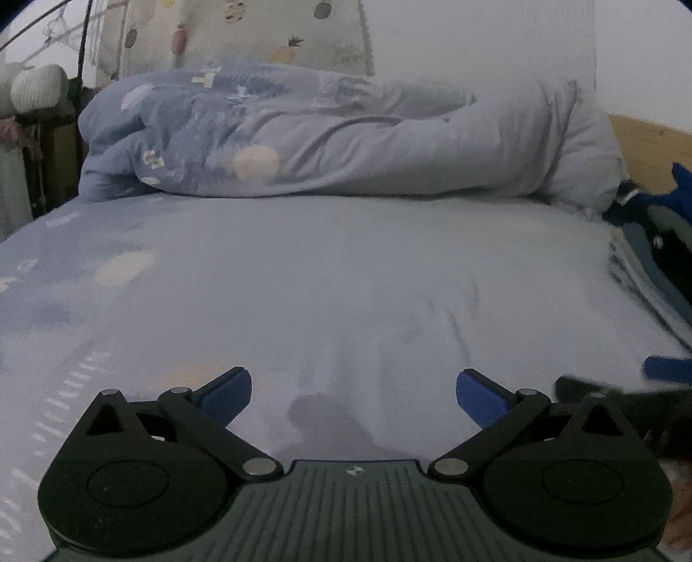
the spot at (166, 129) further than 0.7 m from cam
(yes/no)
No.
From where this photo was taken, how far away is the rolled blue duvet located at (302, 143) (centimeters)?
48.6 cm.
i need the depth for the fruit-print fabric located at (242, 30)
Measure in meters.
0.760 m.
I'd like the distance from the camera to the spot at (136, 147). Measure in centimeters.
46.5 cm.
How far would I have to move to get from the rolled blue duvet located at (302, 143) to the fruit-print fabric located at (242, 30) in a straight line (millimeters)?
763 mm.
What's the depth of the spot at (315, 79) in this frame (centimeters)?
61.7 cm.
